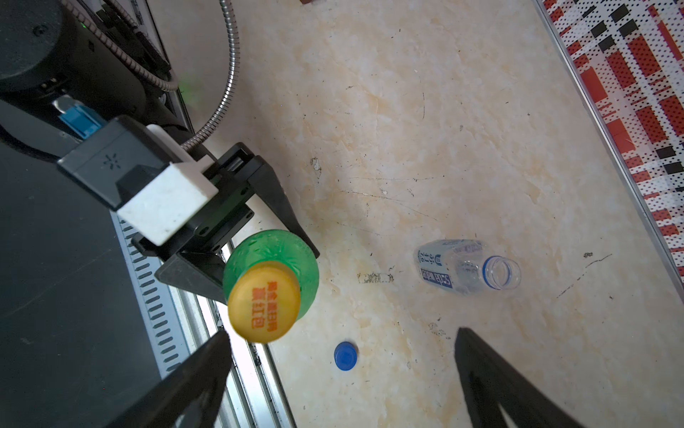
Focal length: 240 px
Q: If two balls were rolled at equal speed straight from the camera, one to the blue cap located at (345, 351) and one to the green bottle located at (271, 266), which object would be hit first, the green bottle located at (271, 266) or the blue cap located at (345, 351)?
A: the green bottle
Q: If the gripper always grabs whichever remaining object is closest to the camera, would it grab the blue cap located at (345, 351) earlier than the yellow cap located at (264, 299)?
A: no
